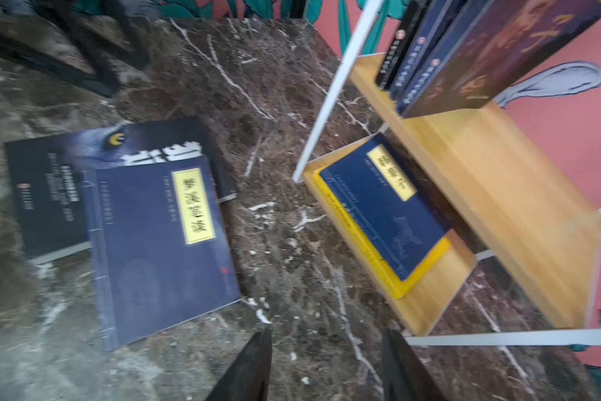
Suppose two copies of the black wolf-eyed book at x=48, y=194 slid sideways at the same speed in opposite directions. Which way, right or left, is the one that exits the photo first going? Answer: Left.
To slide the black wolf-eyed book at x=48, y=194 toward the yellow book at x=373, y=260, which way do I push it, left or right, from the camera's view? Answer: Right.
